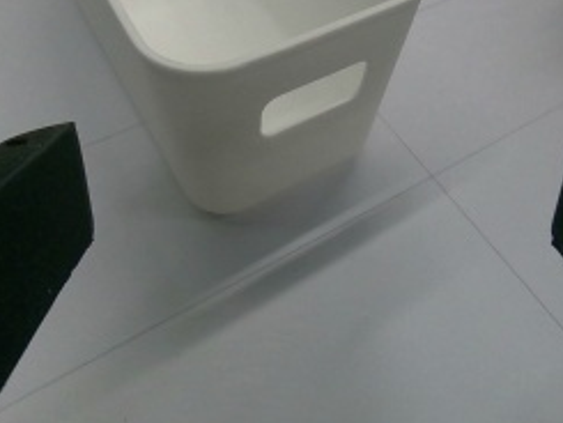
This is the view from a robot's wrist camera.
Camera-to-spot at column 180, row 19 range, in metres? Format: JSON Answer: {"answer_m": 0.269}
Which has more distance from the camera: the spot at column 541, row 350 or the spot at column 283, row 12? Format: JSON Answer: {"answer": "spot at column 283, row 12"}
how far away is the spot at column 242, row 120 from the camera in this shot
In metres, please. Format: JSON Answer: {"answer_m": 0.154}
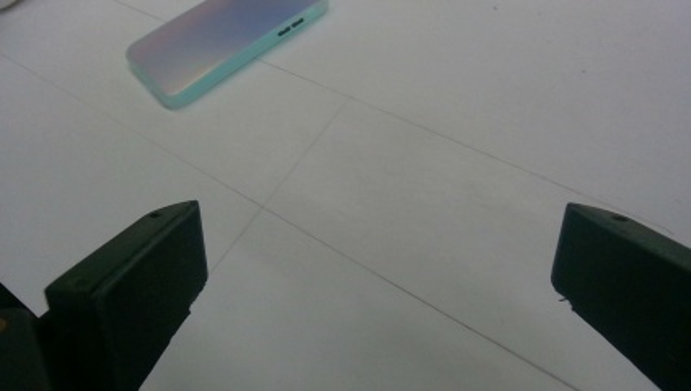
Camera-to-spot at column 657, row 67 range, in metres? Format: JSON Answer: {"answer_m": 0.223}
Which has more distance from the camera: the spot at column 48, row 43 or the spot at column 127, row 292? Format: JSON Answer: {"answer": "spot at column 48, row 43"}
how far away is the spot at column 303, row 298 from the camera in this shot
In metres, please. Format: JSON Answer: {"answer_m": 0.176}
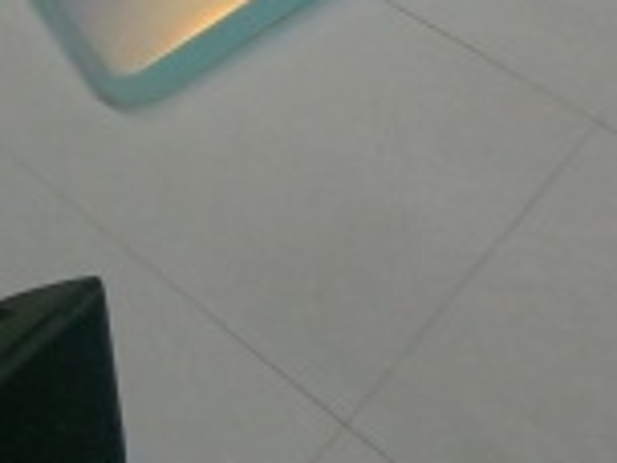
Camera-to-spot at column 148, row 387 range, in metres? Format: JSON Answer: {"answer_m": 0.204}
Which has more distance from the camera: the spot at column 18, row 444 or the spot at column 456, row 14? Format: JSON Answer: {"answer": "spot at column 456, row 14"}
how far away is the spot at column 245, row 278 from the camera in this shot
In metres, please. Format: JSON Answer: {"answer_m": 0.210}
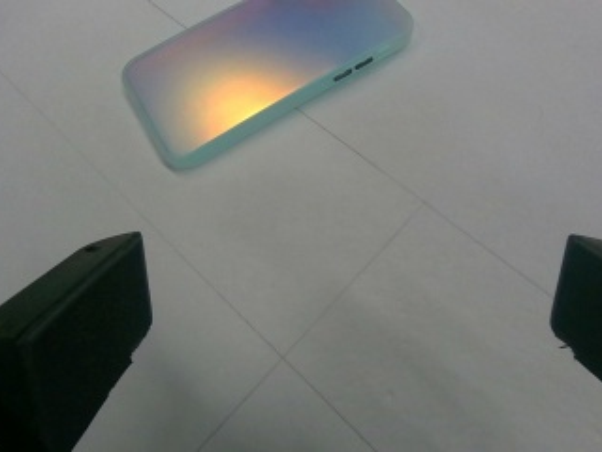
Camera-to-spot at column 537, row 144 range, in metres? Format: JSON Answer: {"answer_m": 0.190}
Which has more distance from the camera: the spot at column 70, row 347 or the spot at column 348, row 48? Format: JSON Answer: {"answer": "spot at column 348, row 48"}
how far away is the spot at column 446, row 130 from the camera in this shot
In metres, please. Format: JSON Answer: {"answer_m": 0.198}
